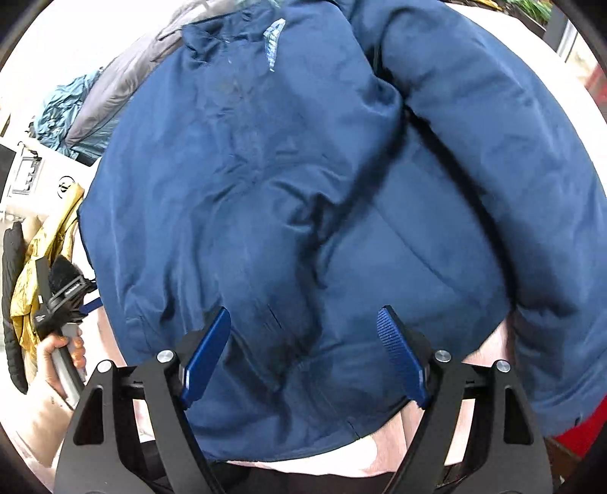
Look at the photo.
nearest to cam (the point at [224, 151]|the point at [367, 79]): The point at [367, 79].
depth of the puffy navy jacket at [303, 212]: 16.4 cm.
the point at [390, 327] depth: 9.5 cm.
